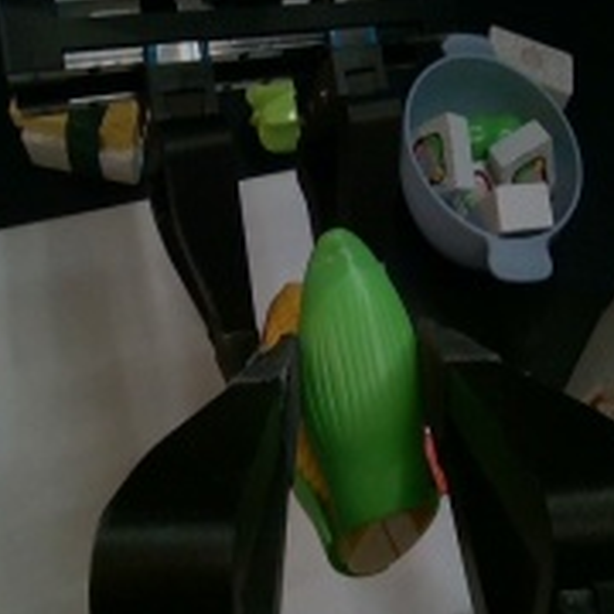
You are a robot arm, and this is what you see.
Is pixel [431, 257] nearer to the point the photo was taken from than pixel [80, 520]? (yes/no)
no
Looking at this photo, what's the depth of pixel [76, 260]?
31.7 centimetres
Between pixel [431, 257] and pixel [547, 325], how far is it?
7.7 centimetres
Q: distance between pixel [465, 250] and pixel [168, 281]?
17.0 centimetres
